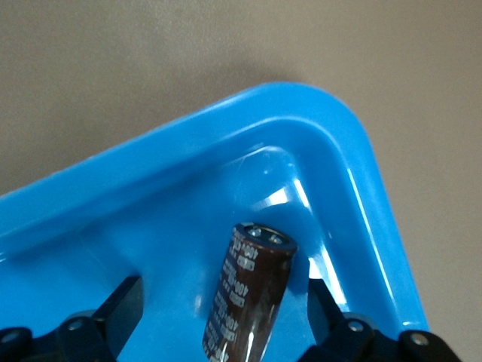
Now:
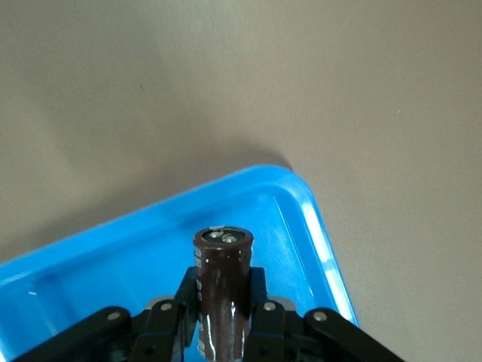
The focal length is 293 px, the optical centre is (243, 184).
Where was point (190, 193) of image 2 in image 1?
[140, 137]
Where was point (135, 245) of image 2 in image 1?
[61, 241]
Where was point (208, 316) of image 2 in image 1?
moved
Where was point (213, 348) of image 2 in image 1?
moved
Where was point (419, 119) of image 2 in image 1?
out of view
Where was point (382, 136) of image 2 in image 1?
[465, 44]
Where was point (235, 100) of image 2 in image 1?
out of view
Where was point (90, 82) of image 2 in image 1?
out of view
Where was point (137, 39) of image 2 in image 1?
out of view
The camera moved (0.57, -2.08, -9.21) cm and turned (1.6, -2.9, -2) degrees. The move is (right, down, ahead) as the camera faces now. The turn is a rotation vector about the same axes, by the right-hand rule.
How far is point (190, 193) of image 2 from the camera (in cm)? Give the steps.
In image 1: (140, 137)
Lens distortion: small
Corrected for the turn = (140, 137) rotated by (-1.6, 2.9, 2) degrees = (158, 143)
Parallax in y = 143 − 193 = -50 px
Pixels from centre = 143 − 184 = -41 px
Depth = (focal length × move down − pixels from centre × move ahead) / parallax = (293 × (-2.08) − (-41) × (-9.21)) / (-50) = (-609.44 − 377.61) / (-50) = -987.05 / (-50) = 19.7 cm
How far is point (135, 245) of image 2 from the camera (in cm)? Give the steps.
In image 1: (61, 241)
Lens distortion: small
Corrected for the turn = (61, 241) rotated by (-1.6, 2.9, 2) degrees = (78, 242)
Parallax in x = 78 − 135 = -57 px
Pixels from centre = 78 − 243 = -165 px
Depth = (focal length × move right − pixels from centre × move ahead) / parallax = (293 × 0.57 − (-165) × (-9.21)) / (-57) = (167.01 − 1519.65) / (-57) = -1352.64 / (-57) = 23.7 cm
